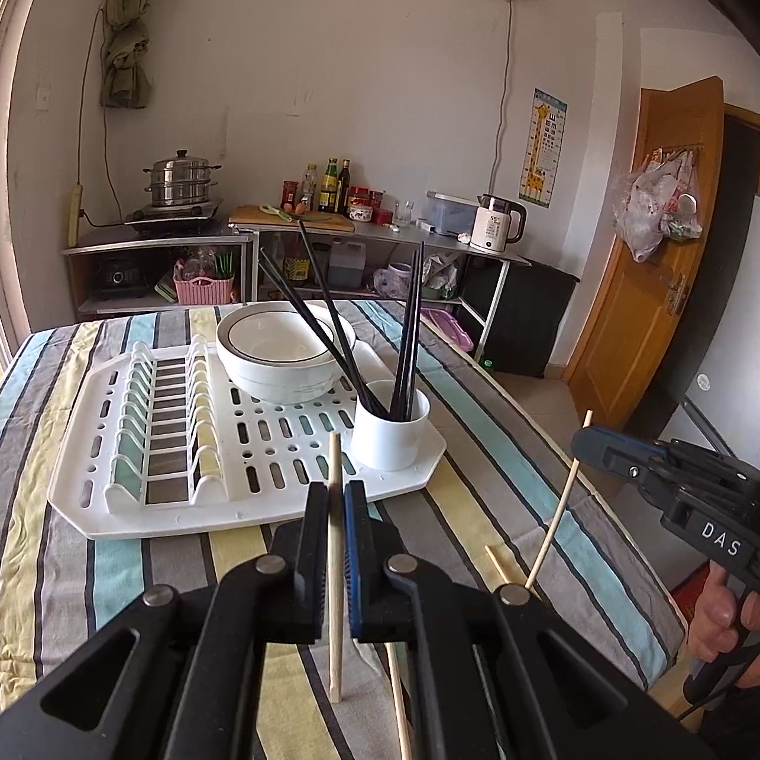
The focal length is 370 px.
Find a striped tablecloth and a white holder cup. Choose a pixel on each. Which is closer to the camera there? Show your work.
Striped tablecloth: at (42, 571), depth ≈ 20.1 cm
White holder cup: at (390, 432), depth ≈ 31.0 cm
Compare the depths: 20.1 < 31.0
Closer to the camera: striped tablecloth
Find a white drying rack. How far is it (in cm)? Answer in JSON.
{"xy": [174, 453], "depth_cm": 32.6}
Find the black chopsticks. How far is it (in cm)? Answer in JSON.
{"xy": [407, 328], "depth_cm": 34.8}
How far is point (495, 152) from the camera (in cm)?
137.3
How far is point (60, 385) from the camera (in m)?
0.39
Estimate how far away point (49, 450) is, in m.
0.30
